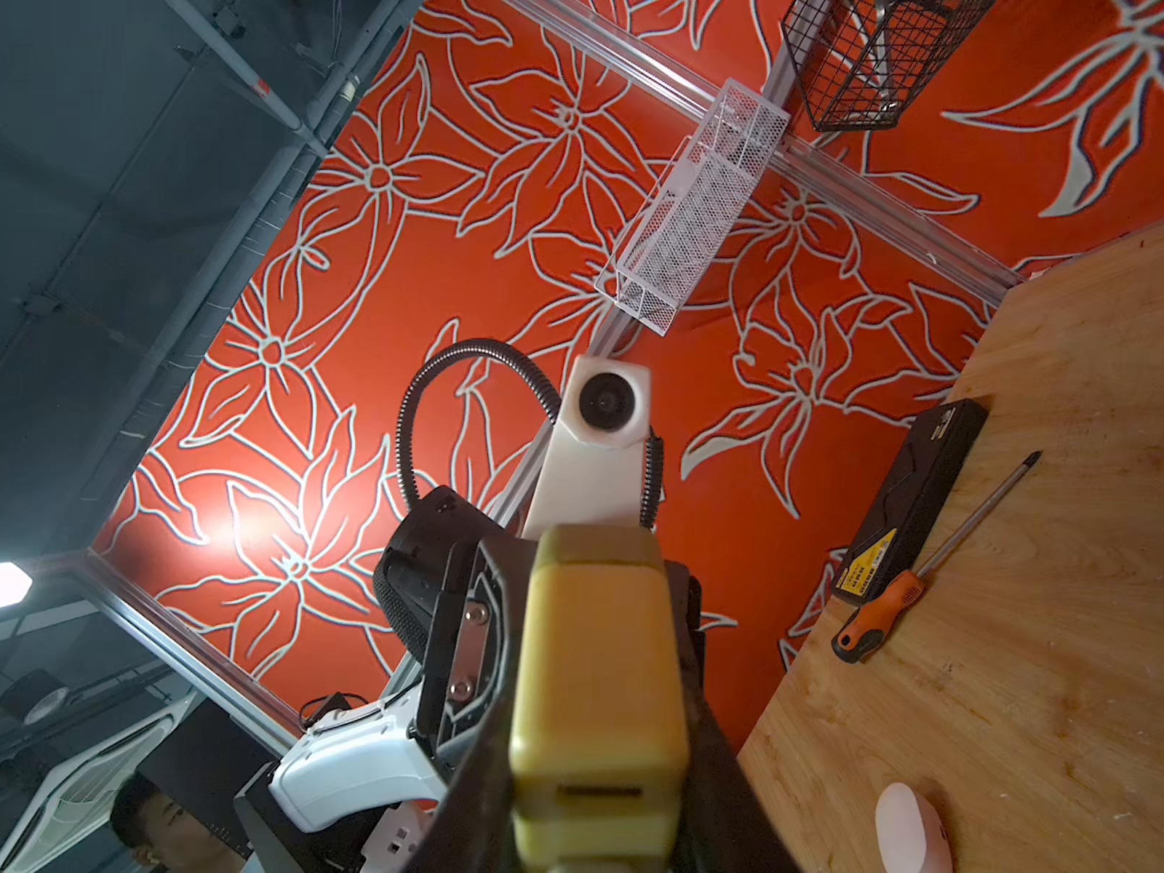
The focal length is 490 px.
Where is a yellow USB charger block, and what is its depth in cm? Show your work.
Position in the image: (597, 747)
Opposite edges: (515, 699), (682, 696)
Size in pixels = √((682 − 515)² + (699 − 696)²) = 167 px
Physical size ≈ 2.5 cm
Depth = focal length × physical size / size in pixels = 490 × 2.5 / 167 = 7.3 cm
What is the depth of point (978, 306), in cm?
70.3
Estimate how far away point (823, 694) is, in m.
0.538
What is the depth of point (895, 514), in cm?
55.7
